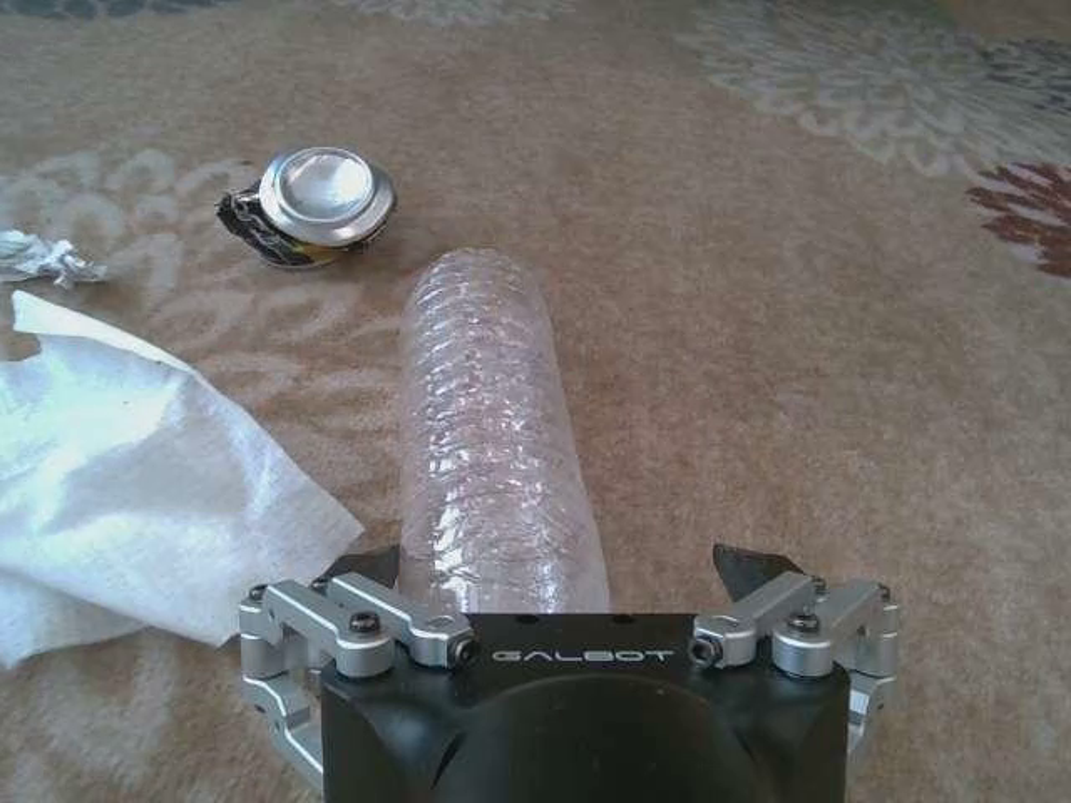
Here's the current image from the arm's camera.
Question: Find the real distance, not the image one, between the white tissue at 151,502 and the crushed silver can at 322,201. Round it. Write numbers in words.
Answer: seventeen centimetres

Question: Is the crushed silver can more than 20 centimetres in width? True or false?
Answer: false

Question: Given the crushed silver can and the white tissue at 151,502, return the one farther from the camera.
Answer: the crushed silver can

